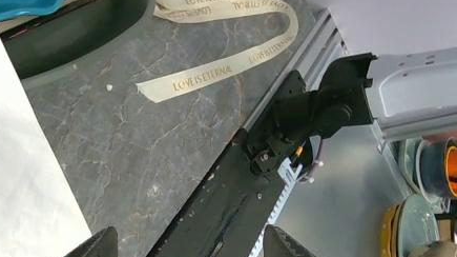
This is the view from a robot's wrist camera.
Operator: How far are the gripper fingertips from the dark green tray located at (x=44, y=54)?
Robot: 286 mm.
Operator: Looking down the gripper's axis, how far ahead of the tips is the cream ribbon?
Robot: 423 mm.
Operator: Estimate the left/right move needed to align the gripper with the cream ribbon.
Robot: Right 5 mm.
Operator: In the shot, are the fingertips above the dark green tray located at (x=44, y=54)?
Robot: No.
